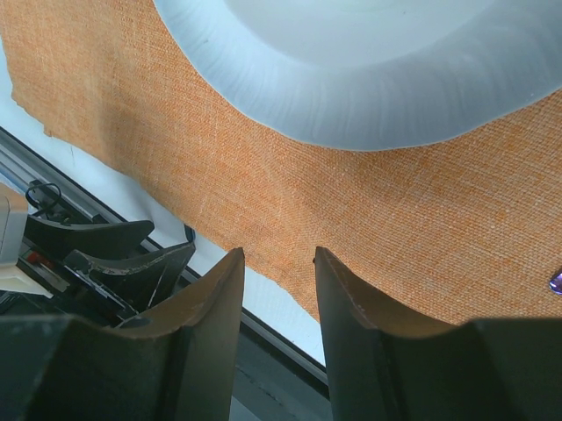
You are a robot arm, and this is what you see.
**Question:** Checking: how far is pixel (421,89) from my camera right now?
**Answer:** ~120 millimeters

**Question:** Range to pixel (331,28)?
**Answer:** ~144 millimeters

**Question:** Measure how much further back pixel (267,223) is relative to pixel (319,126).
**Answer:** ~92 millimeters

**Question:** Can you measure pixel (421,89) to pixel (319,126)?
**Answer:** ~43 millimeters

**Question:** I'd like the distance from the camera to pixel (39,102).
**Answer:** ~360 millimeters

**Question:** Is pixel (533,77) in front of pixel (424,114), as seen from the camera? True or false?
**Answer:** true

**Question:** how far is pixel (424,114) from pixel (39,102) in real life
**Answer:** ~399 millimeters

